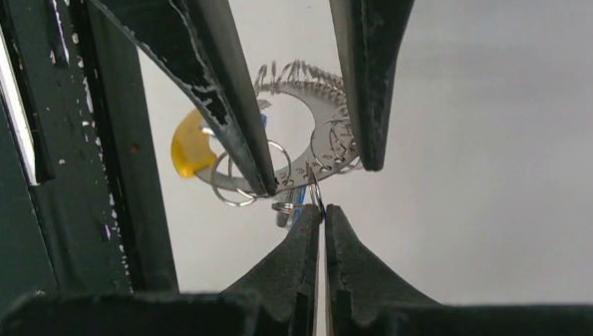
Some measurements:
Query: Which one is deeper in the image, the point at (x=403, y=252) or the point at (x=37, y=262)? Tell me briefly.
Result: the point at (x=403, y=252)
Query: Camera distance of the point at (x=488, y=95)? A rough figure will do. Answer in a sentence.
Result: The camera is 39 centimeters from the point at (x=488, y=95).
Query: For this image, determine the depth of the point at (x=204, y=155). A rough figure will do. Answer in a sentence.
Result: Its depth is about 18 centimeters.
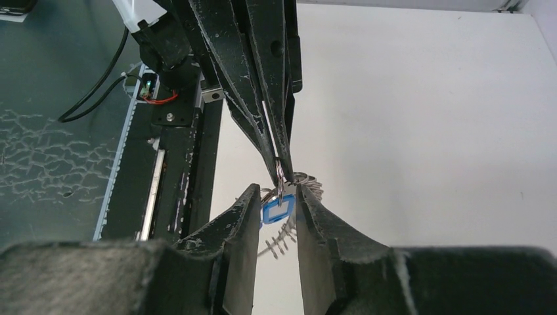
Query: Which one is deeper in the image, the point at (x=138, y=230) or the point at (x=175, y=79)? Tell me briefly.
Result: the point at (x=175, y=79)
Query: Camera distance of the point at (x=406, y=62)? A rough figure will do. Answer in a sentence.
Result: The camera is 59 centimeters from the point at (x=406, y=62).
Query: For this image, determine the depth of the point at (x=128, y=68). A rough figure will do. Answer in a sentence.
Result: Its depth is about 55 centimeters.
